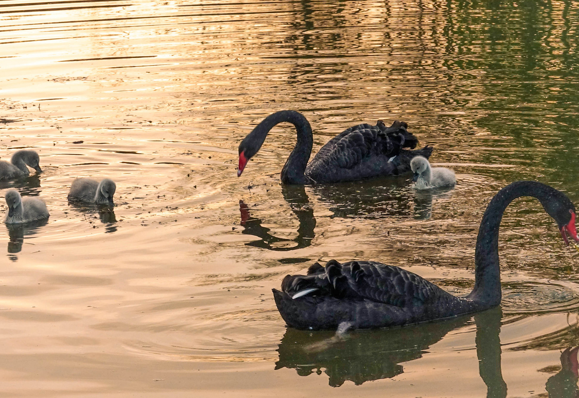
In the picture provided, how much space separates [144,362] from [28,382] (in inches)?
26.4

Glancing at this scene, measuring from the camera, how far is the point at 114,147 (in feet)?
61.3

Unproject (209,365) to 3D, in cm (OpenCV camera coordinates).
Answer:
(-45, 92, 1021)

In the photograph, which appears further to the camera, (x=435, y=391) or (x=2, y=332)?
(x=2, y=332)

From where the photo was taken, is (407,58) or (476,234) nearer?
(476,234)

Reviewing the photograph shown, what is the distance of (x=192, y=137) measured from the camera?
19138mm

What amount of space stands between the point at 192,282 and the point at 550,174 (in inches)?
179

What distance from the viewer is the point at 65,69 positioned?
85.2 feet

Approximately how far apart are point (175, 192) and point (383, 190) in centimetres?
193

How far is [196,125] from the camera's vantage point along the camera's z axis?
65.6ft

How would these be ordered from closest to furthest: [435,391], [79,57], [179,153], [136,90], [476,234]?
[435,391], [476,234], [179,153], [136,90], [79,57]

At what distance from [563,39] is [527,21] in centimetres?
277

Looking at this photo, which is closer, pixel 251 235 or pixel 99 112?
pixel 251 235

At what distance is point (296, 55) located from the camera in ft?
86.4

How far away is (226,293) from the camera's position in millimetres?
12079

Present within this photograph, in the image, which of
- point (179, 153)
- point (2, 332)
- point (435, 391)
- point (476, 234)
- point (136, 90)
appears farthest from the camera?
point (136, 90)

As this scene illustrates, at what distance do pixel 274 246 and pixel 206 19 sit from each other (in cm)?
1823

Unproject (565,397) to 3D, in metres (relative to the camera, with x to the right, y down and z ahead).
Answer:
(1.40, 1.01, 9.32)

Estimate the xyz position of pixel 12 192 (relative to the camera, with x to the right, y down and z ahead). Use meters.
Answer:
(-2.22, -0.05, 14.71)

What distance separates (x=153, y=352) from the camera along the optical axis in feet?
34.8

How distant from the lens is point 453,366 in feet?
33.3

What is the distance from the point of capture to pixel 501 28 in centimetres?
2837

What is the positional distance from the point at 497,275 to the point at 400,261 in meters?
1.64
